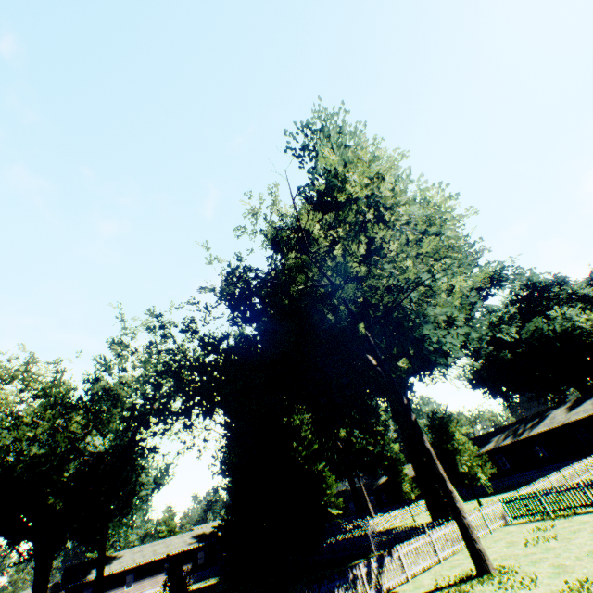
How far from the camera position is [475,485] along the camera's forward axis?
135 feet

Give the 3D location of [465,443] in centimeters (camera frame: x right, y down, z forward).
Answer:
(1355, 1177, 2377)

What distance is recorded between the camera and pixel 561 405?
3769 centimetres

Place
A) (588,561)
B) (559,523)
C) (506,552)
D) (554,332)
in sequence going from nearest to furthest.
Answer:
1. (588,561)
2. (506,552)
3. (559,523)
4. (554,332)

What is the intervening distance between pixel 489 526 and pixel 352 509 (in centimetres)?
7274

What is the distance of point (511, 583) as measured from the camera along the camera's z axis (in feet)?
33.0

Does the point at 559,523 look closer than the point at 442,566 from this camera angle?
No

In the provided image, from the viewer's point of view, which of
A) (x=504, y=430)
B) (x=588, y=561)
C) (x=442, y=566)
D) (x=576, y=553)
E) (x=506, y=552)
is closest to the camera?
(x=588, y=561)

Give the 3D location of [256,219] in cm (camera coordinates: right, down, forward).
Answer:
(-226, -434, 1664)

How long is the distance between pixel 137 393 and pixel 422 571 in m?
28.5

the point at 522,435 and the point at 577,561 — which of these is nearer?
the point at 577,561

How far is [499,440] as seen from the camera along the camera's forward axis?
39.4 meters

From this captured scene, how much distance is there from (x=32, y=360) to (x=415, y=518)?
151 ft

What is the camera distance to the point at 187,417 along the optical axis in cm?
2502

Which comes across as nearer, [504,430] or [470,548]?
[470,548]

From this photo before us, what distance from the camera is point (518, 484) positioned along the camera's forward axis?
37188 mm

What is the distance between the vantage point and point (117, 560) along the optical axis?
146 ft

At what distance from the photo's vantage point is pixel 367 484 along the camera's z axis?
242ft

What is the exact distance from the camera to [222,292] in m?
18.7

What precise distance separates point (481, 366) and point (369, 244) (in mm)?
43433

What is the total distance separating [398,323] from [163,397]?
3078cm

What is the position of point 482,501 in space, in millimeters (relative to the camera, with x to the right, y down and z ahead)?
(20657, 22821, 32969)

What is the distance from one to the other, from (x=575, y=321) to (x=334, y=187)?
43.8 m
